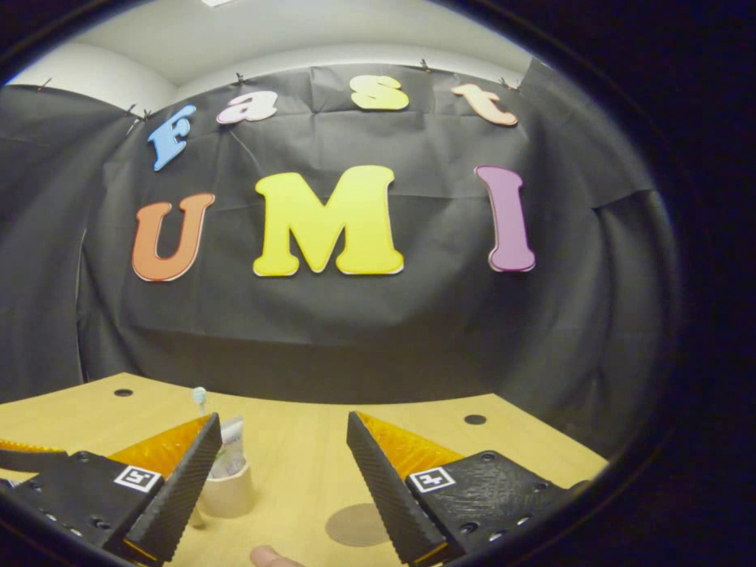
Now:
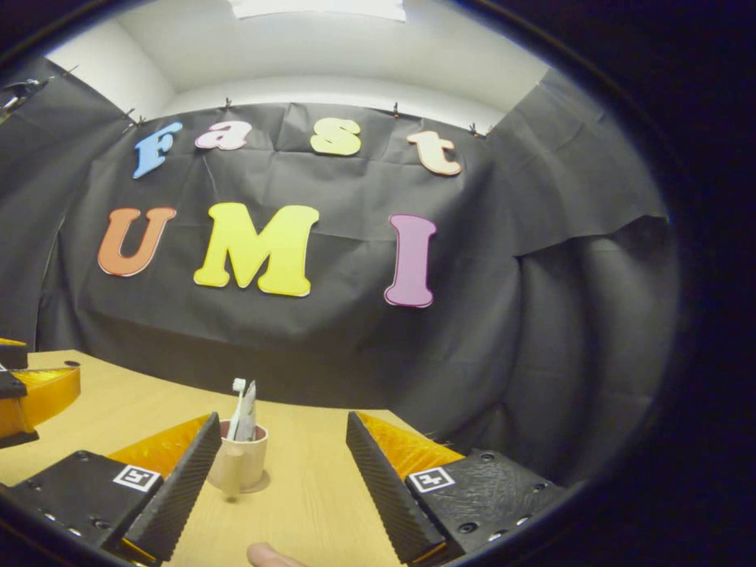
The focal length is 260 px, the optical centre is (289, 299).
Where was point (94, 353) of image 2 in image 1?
[149, 376]
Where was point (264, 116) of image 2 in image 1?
[287, 82]
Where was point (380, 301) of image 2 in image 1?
[485, 269]
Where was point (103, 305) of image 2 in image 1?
[149, 316]
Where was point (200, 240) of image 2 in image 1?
[253, 223]
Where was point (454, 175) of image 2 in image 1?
[513, 125]
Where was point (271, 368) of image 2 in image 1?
[367, 367]
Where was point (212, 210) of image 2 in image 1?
[259, 186]
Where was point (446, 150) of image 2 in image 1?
[494, 101]
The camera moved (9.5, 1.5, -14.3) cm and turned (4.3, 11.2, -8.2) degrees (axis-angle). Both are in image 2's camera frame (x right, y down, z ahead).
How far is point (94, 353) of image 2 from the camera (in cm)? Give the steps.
In image 1: (149, 376)
Lens distortion: too large to triangulate
Estimated depth ≈ 75.2 cm
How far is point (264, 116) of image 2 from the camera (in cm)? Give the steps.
In image 1: (287, 82)
Lens distortion: too large to triangulate
Estimated depth ≈ 84.9 cm
